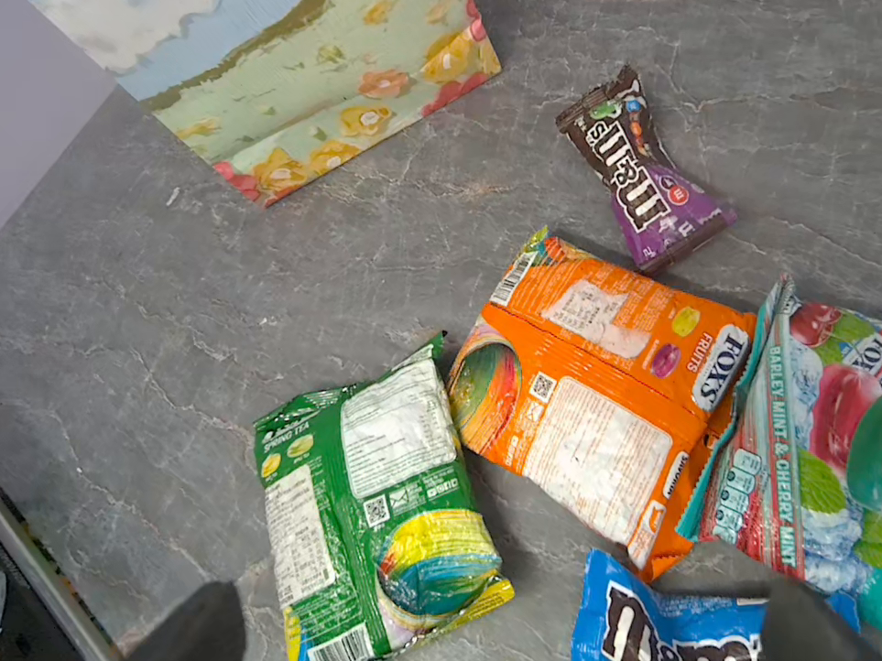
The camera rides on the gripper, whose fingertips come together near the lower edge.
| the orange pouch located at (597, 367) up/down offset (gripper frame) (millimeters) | down by 92 |
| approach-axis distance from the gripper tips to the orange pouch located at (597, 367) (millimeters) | 196 |
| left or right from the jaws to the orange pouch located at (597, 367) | right |
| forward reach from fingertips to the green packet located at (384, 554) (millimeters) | 153 |
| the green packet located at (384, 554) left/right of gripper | left |
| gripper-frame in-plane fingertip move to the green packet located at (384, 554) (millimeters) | left by 57 / down by 167 |
